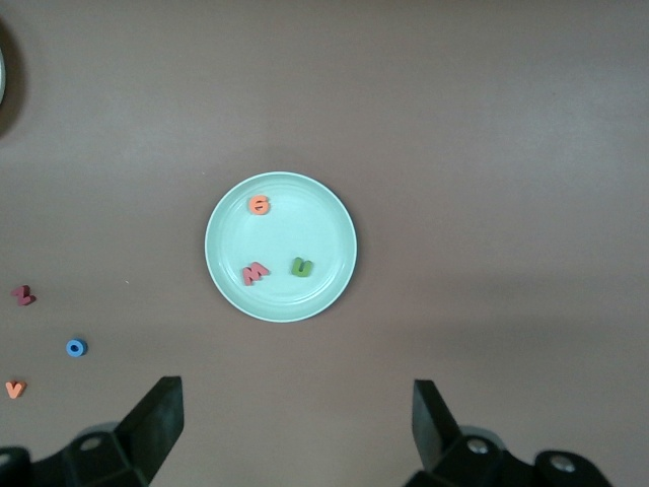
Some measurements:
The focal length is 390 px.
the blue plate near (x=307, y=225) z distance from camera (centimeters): 52.4
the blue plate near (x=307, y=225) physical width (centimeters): 19.8
